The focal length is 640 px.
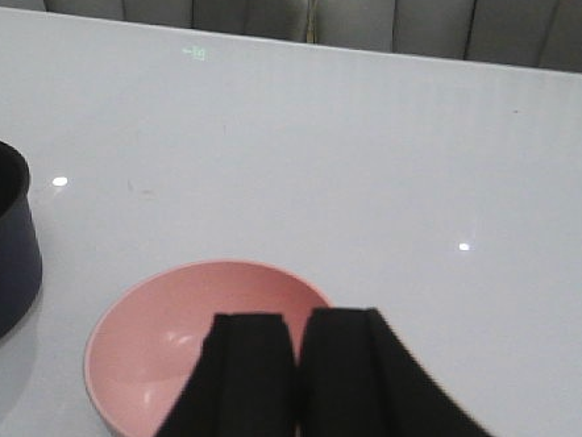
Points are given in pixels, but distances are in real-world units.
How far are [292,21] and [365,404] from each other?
961 mm

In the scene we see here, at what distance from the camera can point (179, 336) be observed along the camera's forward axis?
1.275 ft

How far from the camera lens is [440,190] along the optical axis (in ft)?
1.844

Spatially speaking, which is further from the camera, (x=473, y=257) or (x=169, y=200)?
(x=169, y=200)

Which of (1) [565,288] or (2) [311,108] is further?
(2) [311,108]

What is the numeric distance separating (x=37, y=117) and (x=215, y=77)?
206 millimetres

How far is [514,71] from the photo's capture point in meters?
0.775

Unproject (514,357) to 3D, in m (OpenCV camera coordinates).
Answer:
(0.138, 0.086, 0.407)

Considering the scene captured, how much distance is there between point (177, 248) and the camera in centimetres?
49.4

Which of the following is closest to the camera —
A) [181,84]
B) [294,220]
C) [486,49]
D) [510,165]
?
[294,220]

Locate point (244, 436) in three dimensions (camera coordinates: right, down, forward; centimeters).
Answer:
(-0.6, 2.8, 8.5)

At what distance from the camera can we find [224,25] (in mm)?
1112

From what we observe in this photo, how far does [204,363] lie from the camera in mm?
100

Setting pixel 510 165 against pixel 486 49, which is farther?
pixel 486 49

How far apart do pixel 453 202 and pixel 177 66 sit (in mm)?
404

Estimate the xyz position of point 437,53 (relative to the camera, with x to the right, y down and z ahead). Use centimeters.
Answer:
(23.8, -26.8, 103.6)

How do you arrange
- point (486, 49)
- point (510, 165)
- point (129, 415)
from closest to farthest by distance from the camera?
point (129, 415) → point (510, 165) → point (486, 49)

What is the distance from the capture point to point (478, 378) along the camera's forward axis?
0.393 meters

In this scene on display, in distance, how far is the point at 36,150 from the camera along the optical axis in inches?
24.27

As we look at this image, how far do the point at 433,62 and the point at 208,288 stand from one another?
52.4 cm

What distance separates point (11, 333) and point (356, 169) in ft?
1.038

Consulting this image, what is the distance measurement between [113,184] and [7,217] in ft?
0.612

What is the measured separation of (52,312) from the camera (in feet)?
1.436
